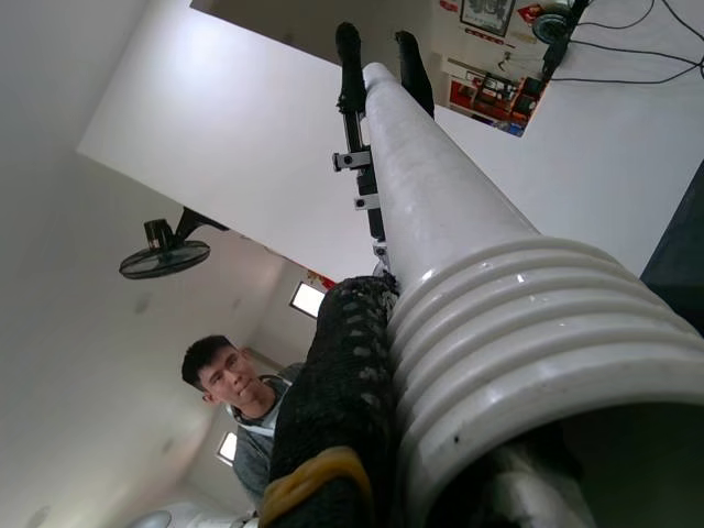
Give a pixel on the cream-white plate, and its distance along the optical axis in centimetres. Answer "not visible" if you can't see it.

not visible

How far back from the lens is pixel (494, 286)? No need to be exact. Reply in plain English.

Pixel (494, 286) sits 7 cm from the camera.

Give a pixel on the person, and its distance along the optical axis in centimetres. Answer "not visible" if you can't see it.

(238, 395), 114 cm

